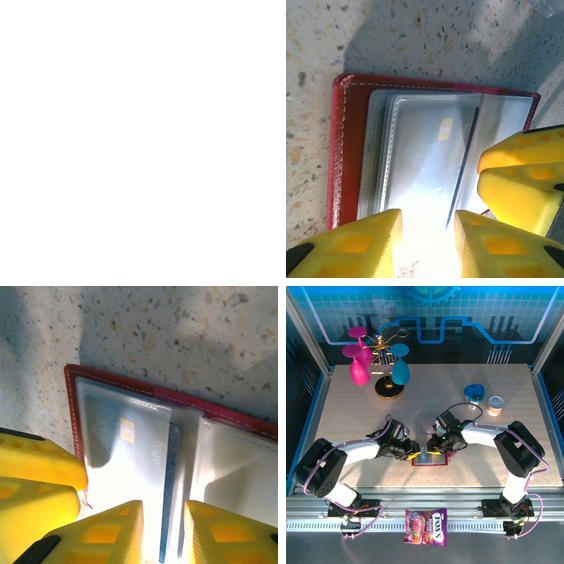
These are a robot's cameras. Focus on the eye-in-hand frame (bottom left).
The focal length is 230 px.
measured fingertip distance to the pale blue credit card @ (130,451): 0.03 m
